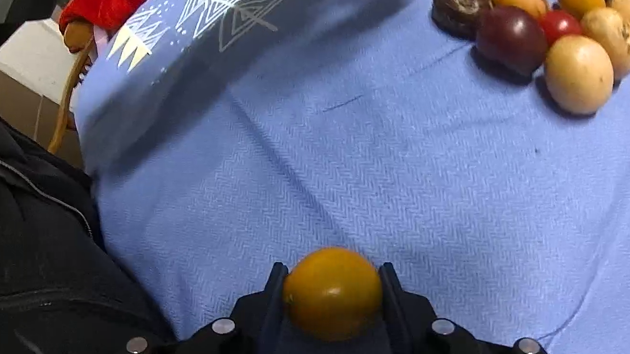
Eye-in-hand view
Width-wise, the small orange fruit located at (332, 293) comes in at 4 centimeters.
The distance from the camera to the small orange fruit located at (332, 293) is 10 centimeters.
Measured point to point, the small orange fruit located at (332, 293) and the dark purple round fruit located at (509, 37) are 14 centimeters apart.
